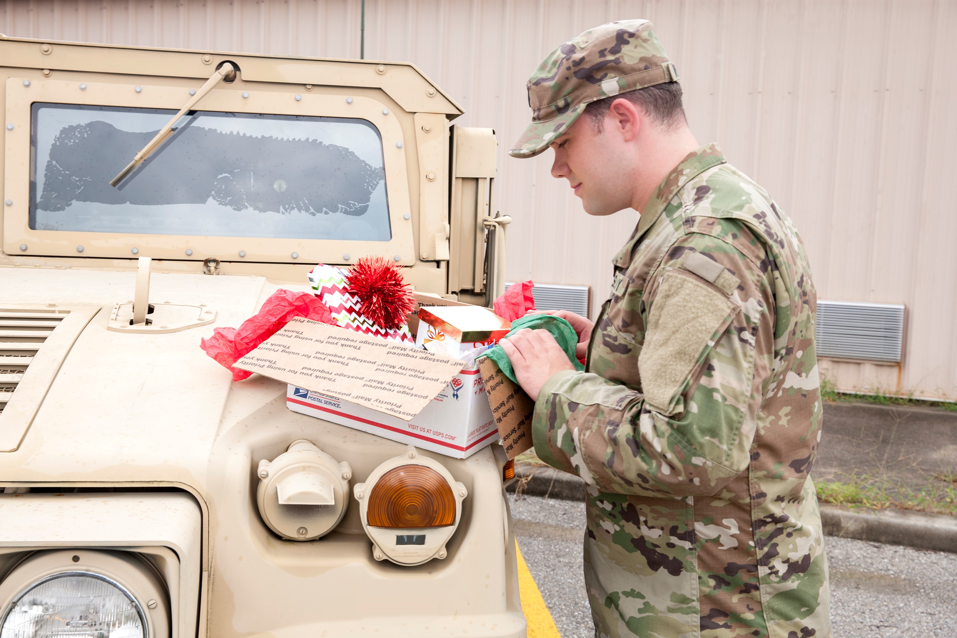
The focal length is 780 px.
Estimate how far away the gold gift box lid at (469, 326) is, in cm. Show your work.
Edge pixels: (426, 323), (509, 322)
Actual span ~ 16.6 cm
Span in the image = sqrt((509 - 426)**2 + (323 - 322)**2) = 83 px
Depth = focal length * actual span / span in the image = 780 * 16.6 / 83 = 156.0 cm
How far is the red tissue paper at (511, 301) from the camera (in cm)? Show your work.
Edge pixels: (494, 310), (534, 285)
Actual span ~ 10.9 cm
Span in the image = sqrt((534 - 494)**2 + (310 - 285)**2) = 47 px
Depth = focal length * actual span / span in the image = 780 * 10.9 / 47 = 180.9 cm
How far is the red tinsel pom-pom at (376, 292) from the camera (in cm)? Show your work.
Edge pixels: (381, 256), (381, 327)
Actual span ~ 14.7 cm
Span in the image = 327 - 256 = 71 px
Depth = focal length * actual span / span in the image = 780 * 14.7 / 71 = 161.5 cm
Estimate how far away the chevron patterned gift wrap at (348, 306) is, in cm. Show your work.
Edge pixels: (319, 264), (413, 345)
Actual span ~ 25.6 cm
Span in the image = sqrt((413 - 319)**2 + (345 - 264)**2) = 124 px
Depth = focal length * actual span / span in the image = 780 * 25.6 / 124 = 161.0 cm
